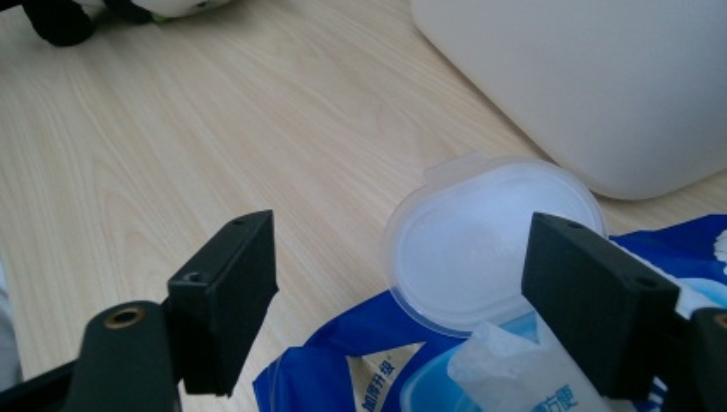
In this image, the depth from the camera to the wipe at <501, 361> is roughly 11.5 cm.
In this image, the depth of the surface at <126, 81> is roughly 33.1 cm.
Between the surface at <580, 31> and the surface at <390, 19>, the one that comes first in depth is the surface at <580, 31>.
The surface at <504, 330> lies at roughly 13.3 cm from the camera.
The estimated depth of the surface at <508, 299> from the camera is 14.0 cm.
